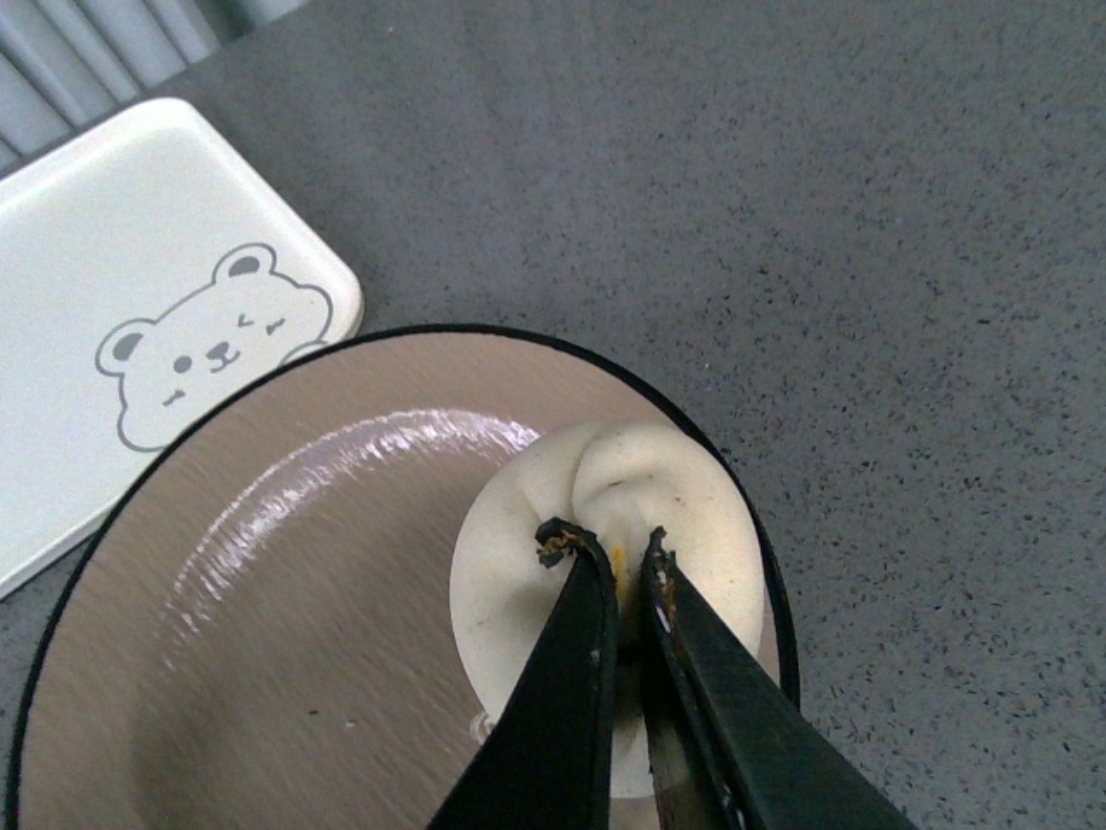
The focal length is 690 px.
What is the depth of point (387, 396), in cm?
24.8
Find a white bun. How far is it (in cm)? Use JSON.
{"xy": [690, 504], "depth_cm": 10.3}
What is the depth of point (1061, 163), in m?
0.306
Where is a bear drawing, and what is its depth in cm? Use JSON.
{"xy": [206, 338], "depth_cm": 33.9}
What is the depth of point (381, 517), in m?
0.242
